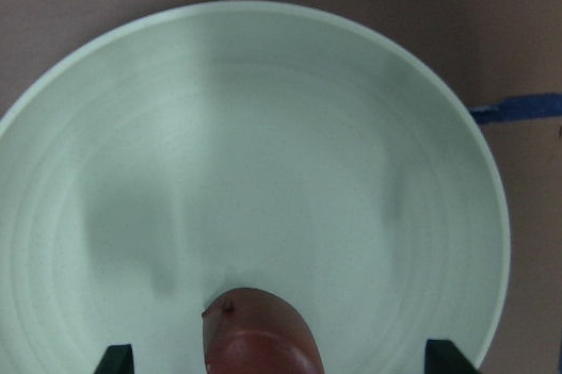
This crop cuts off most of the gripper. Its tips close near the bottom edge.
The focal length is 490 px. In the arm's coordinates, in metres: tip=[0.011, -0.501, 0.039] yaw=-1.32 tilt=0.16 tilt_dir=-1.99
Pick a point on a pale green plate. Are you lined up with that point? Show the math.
Pale green plate: pixel (217, 147)
Where the gripper would land: (273, 350)
Offset right in the picture ≈ -0.014 m
Offset up in the picture ≈ 0.063 m
Picture right, in the arm's axes = (cos(yaw), sin(yaw)) = (cos(-1.32), sin(-1.32)) = (0.248, -0.969)
Picture up, in the arm's axes = (-sin(yaw), cos(yaw)) = (0.969, 0.248)
Move = offset right × picture right + offset up × picture up = -0.014 × (0.248, -0.969) + 0.063 × (0.969, 0.248) = (0.058, 0.029) m
Target = tip + move = (0.011, -0.501) + (0.058, 0.029) = (0.069, -0.472) m
Distance to move = √(0.058² + 0.029²) = 0.065 m
Lined up (within 0.02 m)? 0.065 ≥ 0.02, so no
